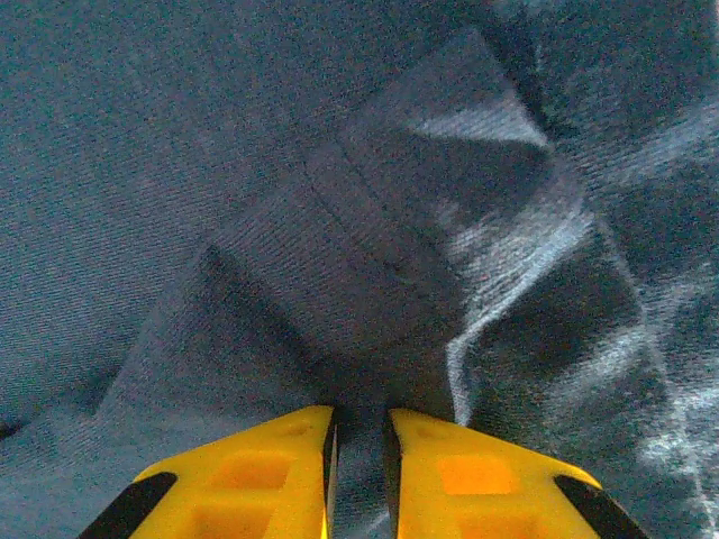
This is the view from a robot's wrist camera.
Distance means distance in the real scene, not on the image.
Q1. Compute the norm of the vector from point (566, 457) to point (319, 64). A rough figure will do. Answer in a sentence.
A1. Point (566, 457) and point (319, 64) sit about 0.08 m from each other.

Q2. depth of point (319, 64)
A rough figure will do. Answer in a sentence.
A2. By my estimate, point (319, 64) is 0.07 m from the camera.

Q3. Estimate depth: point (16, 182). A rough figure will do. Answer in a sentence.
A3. The depth of point (16, 182) is 0.09 m.

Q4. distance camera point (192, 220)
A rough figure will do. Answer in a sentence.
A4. In this image, the depth of point (192, 220) is roughly 0.08 m.

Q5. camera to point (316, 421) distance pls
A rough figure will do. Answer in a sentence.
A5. The range from the camera to point (316, 421) is 0.08 m.

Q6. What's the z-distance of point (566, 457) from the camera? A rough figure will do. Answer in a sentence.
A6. By my estimate, point (566, 457) is 0.08 m from the camera.

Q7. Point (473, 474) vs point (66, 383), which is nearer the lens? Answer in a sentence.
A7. Of point (473, 474) and point (66, 383), the camera is closer to point (473, 474).

